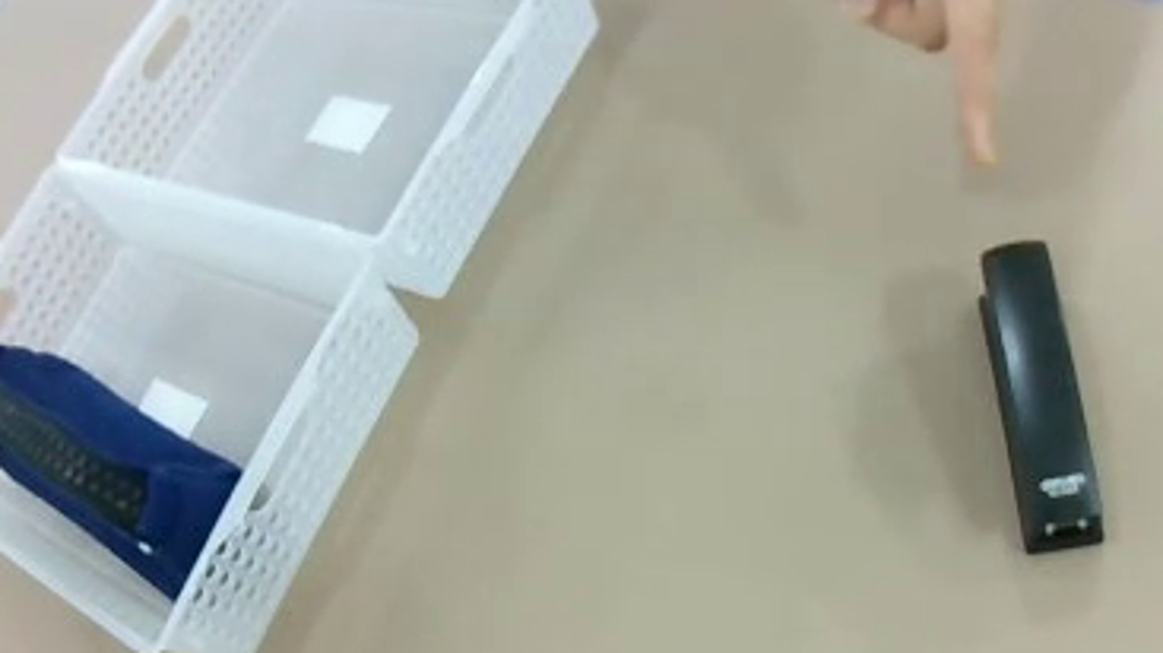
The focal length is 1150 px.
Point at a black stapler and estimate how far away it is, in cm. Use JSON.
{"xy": [1053, 473], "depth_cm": 41.2}
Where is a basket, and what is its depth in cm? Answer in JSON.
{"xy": [350, 71], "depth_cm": 69.4}
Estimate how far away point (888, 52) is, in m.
0.565
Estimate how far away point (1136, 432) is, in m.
0.446
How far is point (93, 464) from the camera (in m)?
0.508
